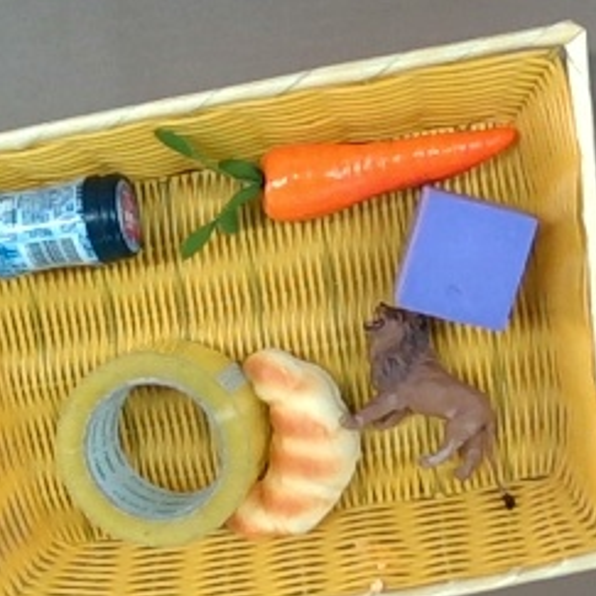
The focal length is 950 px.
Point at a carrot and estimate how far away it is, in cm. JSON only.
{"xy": [305, 180], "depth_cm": 51.0}
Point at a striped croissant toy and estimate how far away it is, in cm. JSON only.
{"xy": [317, 454], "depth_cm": 54.5}
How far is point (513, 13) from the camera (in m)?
0.53
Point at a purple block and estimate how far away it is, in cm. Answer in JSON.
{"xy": [469, 246], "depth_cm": 49.3}
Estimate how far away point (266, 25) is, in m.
0.53
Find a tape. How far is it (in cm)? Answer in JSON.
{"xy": [121, 499], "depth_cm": 54.7}
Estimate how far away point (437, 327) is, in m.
0.56
